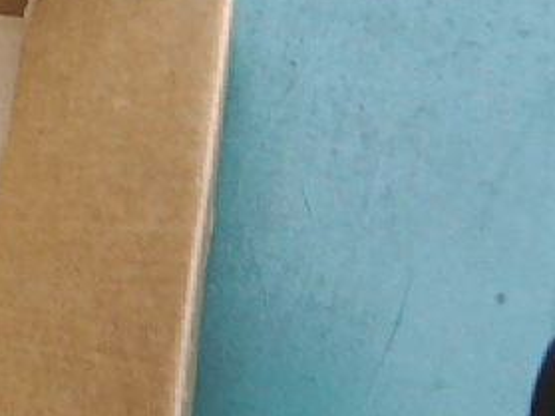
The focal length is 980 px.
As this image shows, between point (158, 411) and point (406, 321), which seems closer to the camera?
point (158, 411)

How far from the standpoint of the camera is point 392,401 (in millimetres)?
365

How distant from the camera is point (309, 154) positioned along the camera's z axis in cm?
37.8

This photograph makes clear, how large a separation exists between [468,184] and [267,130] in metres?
0.076

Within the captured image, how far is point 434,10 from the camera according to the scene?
0.387 m

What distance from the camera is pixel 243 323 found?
368 mm

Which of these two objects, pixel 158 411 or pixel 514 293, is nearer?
pixel 158 411

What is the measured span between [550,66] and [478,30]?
0.029 meters

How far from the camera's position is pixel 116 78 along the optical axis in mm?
291

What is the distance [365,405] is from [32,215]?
0.140 meters

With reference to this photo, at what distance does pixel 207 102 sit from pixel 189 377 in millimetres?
76

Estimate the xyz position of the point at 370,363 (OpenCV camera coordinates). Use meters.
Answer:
(0.033, 0.056, 0.367)

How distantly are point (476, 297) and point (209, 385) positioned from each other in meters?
0.101

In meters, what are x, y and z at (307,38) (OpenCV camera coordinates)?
(0.012, -0.066, 0.384)

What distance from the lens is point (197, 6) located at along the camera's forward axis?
0.271 meters

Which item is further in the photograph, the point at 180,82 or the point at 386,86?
the point at 386,86

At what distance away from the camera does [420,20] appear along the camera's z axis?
38.6 centimetres

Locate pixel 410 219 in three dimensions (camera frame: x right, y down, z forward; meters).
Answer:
(0.049, 0.004, 0.375)

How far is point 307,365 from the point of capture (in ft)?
1.202

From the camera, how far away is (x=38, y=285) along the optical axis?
0.983ft

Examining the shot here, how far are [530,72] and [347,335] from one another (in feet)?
0.395
